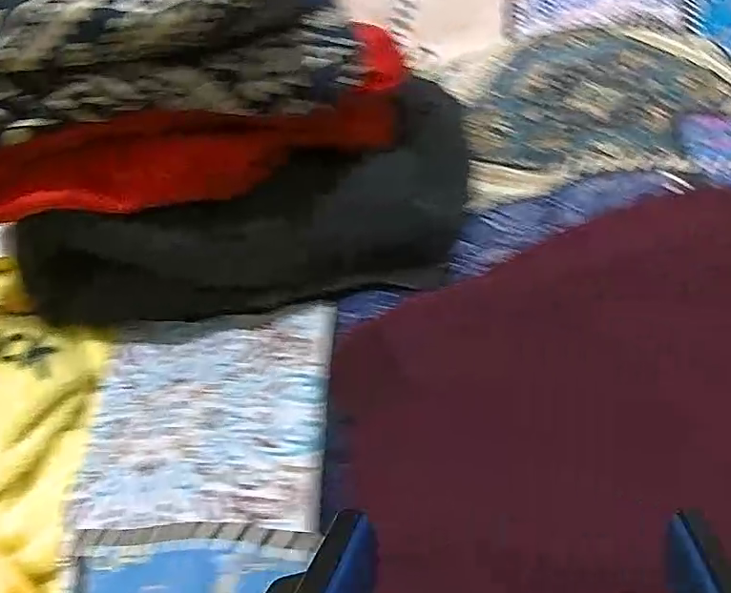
<question>Are the camera and the spot at (x=233, y=287) less than 0.4 metres apart? Return a boolean.</question>
<answer>true</answer>
<question>Tell me the distance from the camera to the spot at (x=601, y=437). Tell me briefly.</question>
<answer>0.171 metres from the camera.</answer>
<question>Distance from camera to the spot at (x=248, y=366) minus distance to the spot at (x=658, y=477): what is it? Tell me briefly.</question>
<answer>Around 0.121 metres deeper.</answer>
<question>Distance between the spot at (x=412, y=233) and the spot at (x=316, y=62) please
Tell me briefly.</question>
<answer>Close to 0.097 metres.</answer>
<question>Say how far the spot at (x=601, y=437) is from the spot at (x=233, y=287). Tell me briefly.</question>
<answer>The distance is about 0.183 metres.</answer>
<question>Where along the depth axis is the spot at (x=412, y=233), counting from the camera? Tell me briefly.</question>
<answer>About 0.284 metres from the camera.</answer>
<question>What distance is the spot at (x=316, y=62) from the camera at? Tell me briefly.</question>
<answer>The depth is 0.232 metres.</answer>
